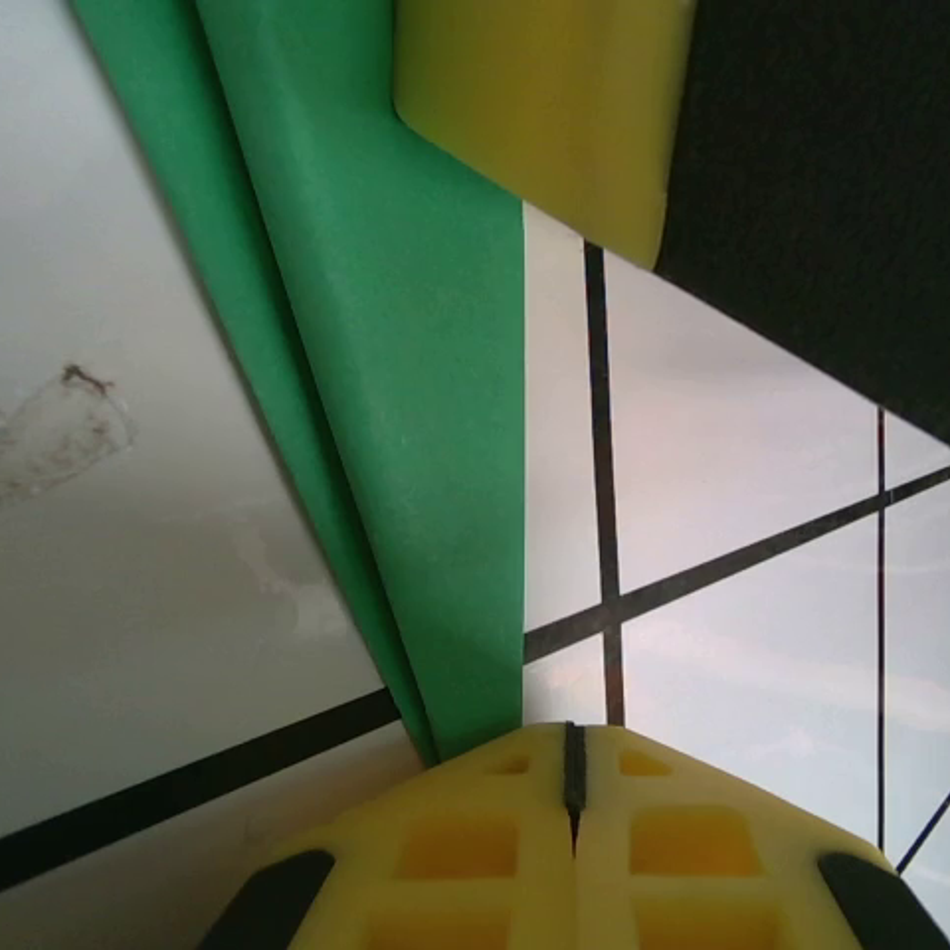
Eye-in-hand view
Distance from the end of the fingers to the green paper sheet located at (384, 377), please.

5.1 centimetres

